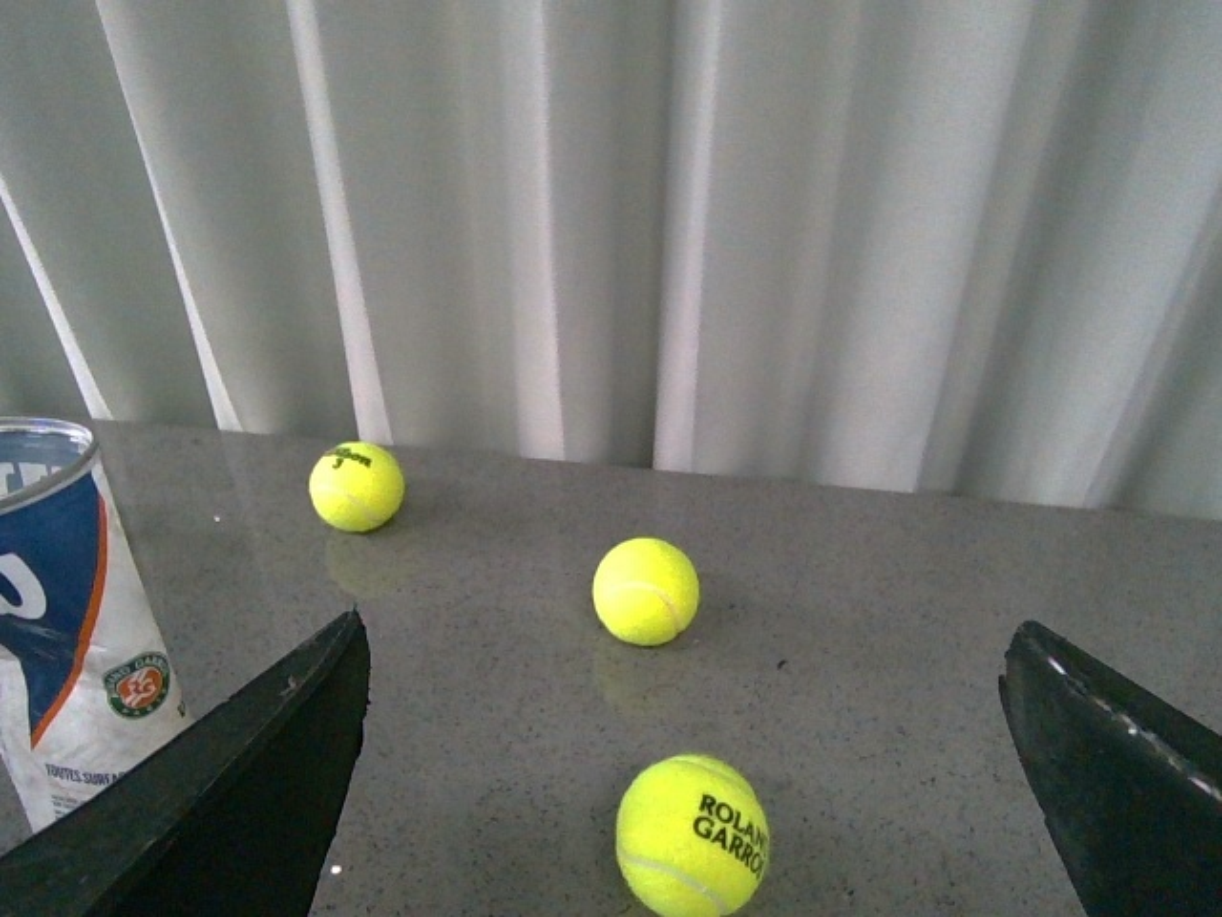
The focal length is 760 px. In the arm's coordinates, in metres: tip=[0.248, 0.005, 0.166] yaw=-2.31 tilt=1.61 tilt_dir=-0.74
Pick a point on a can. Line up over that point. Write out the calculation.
Can: pixel (77, 612)
Spot straight below the gripper: below the image
Offset right in the image ≈ -0.180 m
Offset up in the image ≈ 0.112 m
Image right, in the arm's axes = (cos(yaw), sin(yaw)) = (cos(-2.31), sin(-2.31)) = (-0.674, -0.739)
Image up, in the arm's axes = (-sin(yaw), cos(yaw)) = (0.739, -0.674)
Move = offset right × image right + offset up × image up = -0.180 × (-0.674, -0.739) + 0.112 × (0.739, -0.674) = (0.204, 0.058) m
Goal = tip + move = (0.248, 0.005) + (0.204, 0.058) = (0.452, 0.063) m
Distance to move = √(0.204² + 0.058²) = 0.212 m
Lined up already (within 0.02 m)? 0.212 ≥ 0.02, so no
